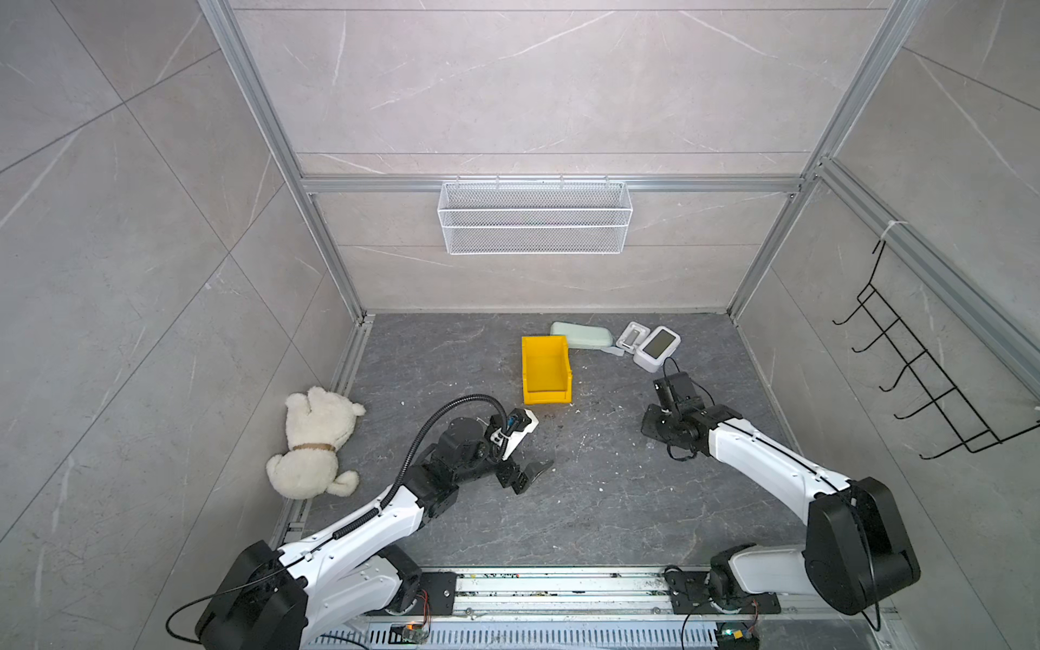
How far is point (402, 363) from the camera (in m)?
1.11
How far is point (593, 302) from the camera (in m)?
1.26
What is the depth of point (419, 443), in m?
0.58
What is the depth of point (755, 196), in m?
0.99
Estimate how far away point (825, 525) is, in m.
0.43
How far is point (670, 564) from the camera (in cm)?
78.3
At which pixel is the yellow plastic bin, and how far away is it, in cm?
(546, 365), 113.7 cm
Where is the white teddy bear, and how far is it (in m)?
(319, 420), 0.886 m
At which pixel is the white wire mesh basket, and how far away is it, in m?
(473, 225), 1.023 m
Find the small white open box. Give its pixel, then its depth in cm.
(630, 340), 114.4 cm
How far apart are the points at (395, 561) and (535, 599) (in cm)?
28.5
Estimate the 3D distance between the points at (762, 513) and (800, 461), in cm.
43.6
